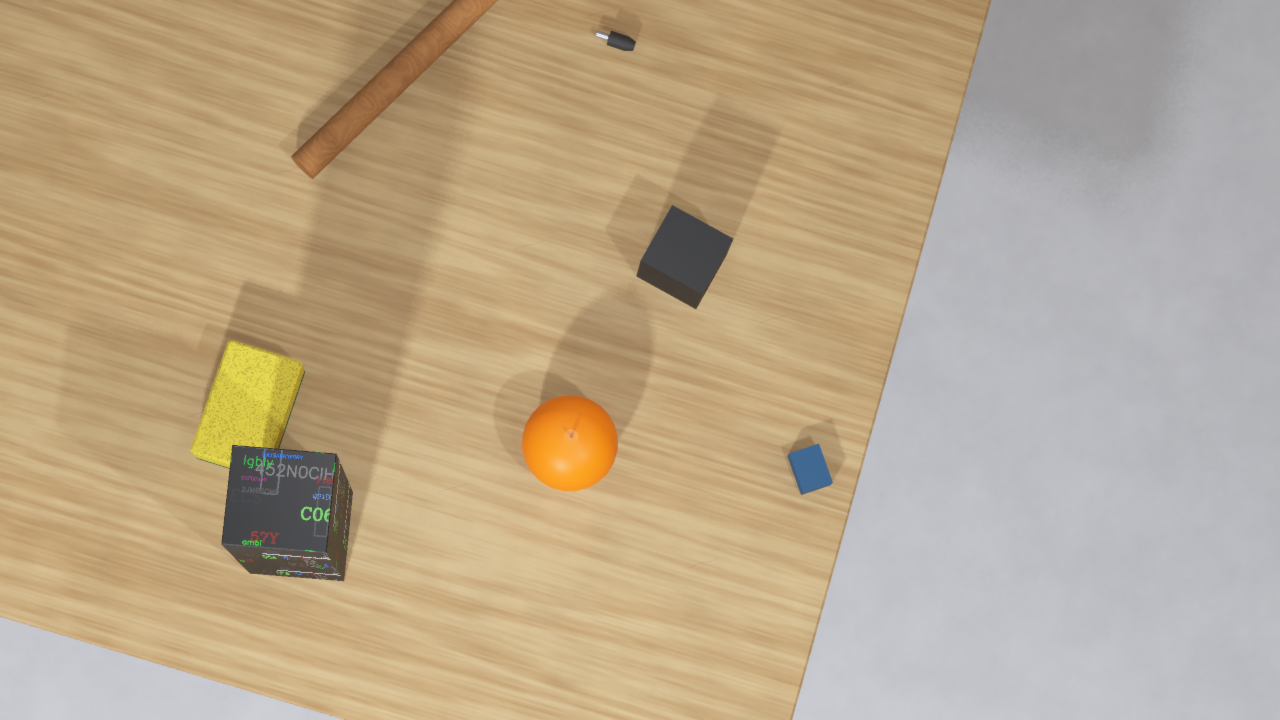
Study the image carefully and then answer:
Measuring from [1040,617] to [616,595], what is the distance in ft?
2.835

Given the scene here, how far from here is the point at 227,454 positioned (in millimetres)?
1791

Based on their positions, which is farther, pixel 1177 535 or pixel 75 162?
pixel 1177 535

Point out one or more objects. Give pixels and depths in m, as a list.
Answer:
- box (287, 512): 1.618 m

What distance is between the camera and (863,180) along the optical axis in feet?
6.223

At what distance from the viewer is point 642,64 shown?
1.904 metres

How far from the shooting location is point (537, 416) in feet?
5.874

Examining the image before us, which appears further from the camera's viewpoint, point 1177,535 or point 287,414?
point 1177,535

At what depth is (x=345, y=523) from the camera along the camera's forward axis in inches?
69.73

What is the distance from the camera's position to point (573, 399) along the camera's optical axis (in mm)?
1794

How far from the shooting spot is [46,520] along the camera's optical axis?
1806 millimetres

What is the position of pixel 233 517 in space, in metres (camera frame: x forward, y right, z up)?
(1.615, -0.277, -0.107)

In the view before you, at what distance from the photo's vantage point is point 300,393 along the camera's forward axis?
183.6 centimetres

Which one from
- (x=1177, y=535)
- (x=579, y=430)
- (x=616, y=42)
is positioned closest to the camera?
(x=579, y=430)

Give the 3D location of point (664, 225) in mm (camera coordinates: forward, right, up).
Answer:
(1822, 19, 103)

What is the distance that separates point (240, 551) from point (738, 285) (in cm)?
46.3

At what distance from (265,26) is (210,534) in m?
0.407

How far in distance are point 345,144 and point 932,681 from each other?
1.007 metres
